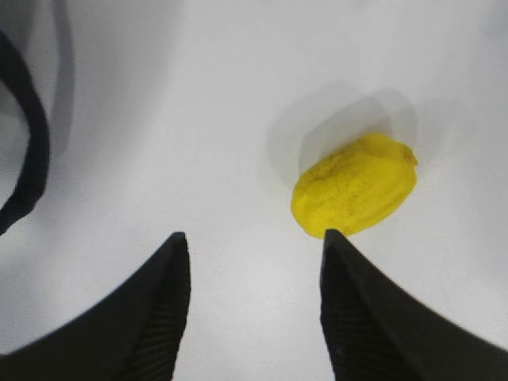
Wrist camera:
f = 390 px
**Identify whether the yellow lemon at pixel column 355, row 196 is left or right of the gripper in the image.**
right

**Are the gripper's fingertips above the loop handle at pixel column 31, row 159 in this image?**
no

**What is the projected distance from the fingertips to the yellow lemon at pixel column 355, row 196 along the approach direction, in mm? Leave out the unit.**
78

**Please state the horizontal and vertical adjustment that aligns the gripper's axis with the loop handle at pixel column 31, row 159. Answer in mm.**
left: 151, then down: 30

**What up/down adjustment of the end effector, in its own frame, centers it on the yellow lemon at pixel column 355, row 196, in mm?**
down: 20

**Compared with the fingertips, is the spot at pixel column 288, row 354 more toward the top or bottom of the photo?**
bottom

